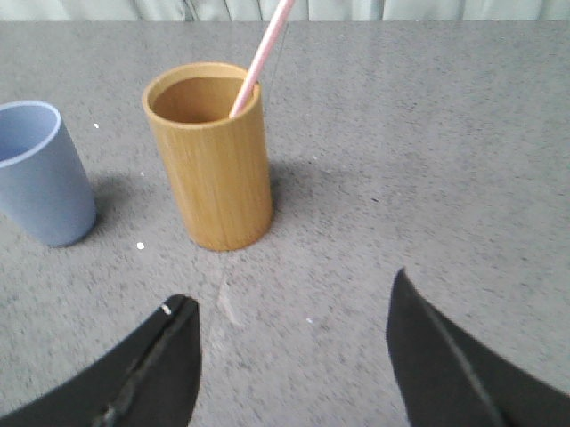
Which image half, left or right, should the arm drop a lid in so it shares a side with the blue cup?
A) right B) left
B
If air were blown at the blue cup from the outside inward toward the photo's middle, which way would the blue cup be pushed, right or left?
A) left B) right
B
